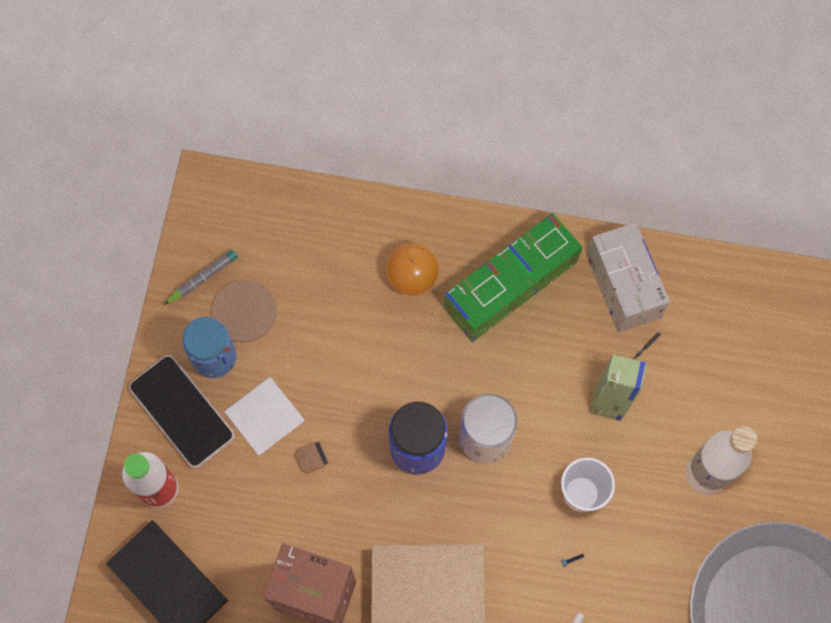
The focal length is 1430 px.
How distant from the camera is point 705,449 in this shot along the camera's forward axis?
1.842 meters

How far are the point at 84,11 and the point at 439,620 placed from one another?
1.693m

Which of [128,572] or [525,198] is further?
[525,198]

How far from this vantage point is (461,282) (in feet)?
6.488

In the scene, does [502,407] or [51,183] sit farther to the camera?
[51,183]

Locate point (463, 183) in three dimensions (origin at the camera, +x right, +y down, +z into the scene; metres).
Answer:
(0.097, -0.258, 2.891)

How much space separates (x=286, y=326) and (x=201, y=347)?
6.22 inches

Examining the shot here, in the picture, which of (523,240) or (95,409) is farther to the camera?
(95,409)

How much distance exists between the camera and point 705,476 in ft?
6.154

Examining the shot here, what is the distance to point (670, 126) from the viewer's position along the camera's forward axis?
2.929 metres

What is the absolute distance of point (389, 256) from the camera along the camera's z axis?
2.018 metres

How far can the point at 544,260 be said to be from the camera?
1.987 metres

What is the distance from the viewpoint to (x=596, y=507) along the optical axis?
1877 mm

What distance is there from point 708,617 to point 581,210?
3.752 ft

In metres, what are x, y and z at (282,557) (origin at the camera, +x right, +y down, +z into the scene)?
(-0.163, 0.302, 1.756)

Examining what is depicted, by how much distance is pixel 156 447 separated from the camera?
6.489ft

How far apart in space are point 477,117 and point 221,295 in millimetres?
1051
